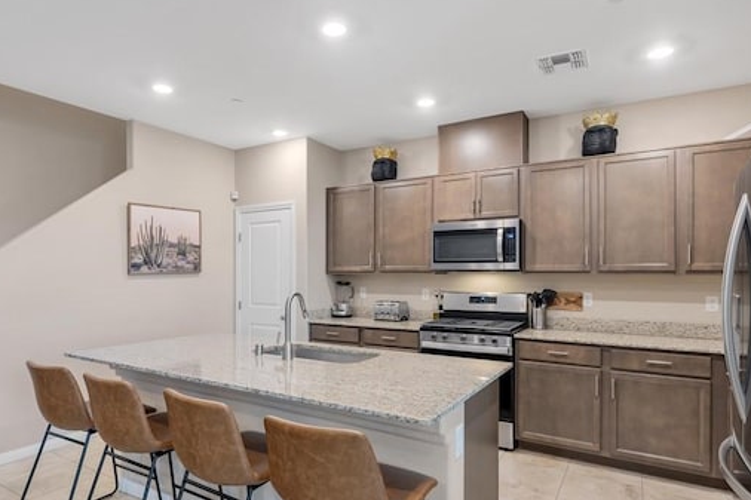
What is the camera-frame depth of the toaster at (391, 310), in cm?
467.2
